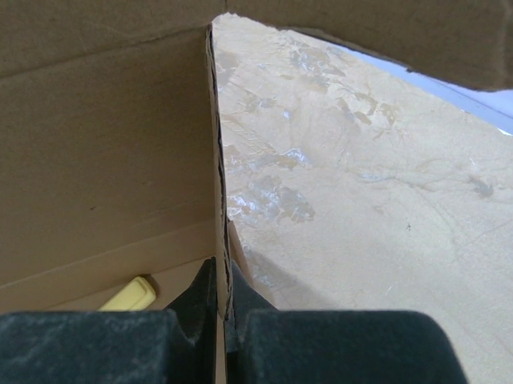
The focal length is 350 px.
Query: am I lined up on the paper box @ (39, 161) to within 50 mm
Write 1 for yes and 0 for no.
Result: 0
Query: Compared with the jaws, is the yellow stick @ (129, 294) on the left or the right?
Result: The answer is left.
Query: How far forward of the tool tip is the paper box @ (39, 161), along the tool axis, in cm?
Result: 2 cm forward.
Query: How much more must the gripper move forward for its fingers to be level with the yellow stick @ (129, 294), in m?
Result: Roughly 0.05 m ahead of the tips.
